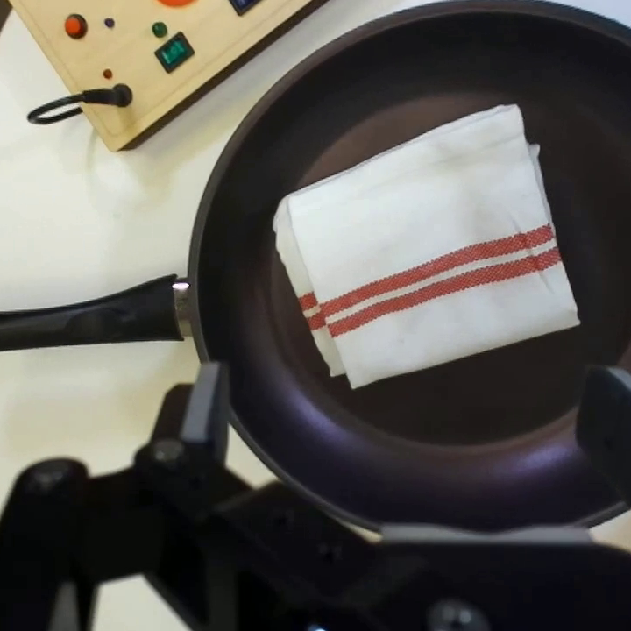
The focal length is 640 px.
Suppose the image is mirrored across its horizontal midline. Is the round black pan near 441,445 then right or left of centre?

right

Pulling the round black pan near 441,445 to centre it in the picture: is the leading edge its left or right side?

left

